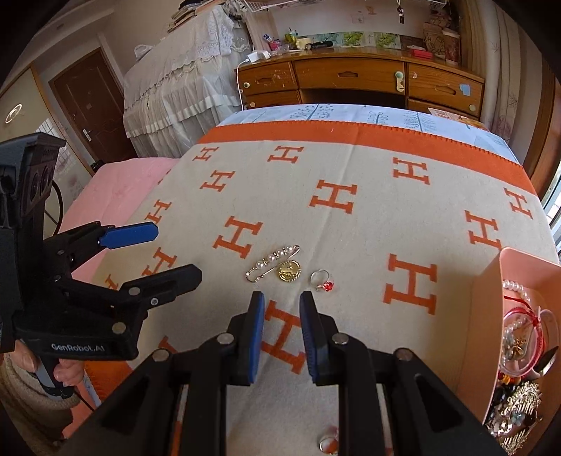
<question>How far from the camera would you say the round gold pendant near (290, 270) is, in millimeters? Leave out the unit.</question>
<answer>181</answer>
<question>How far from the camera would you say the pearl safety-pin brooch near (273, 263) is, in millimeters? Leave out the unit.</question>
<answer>191</answer>
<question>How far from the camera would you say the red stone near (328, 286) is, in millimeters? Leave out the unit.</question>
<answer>162</answer>
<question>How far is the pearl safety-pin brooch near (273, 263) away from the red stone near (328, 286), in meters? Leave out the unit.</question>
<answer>0.055</answer>
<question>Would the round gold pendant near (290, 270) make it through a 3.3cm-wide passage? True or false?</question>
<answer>true</answer>
